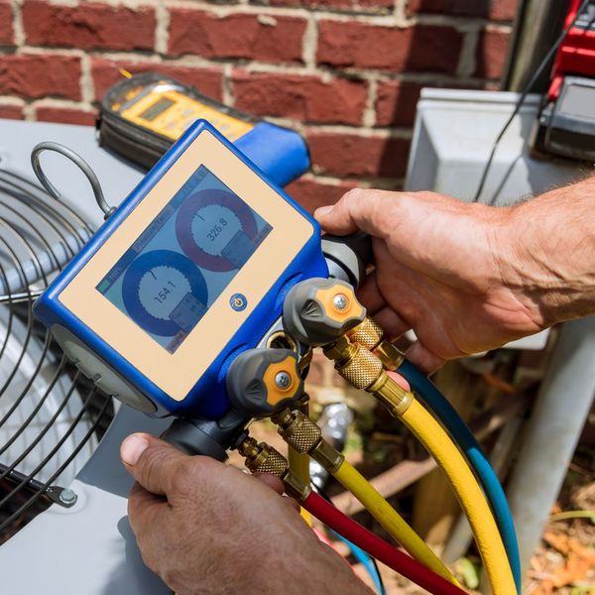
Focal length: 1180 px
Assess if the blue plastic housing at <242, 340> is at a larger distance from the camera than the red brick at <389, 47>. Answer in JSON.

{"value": false}

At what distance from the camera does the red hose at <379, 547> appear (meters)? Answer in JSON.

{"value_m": 1.015}

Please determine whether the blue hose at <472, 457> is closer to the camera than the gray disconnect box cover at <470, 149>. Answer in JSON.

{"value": true}

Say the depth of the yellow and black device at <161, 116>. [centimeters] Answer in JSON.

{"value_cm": 123.0}

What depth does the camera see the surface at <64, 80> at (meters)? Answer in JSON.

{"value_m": 1.595}

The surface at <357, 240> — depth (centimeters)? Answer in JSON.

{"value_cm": 110.5}

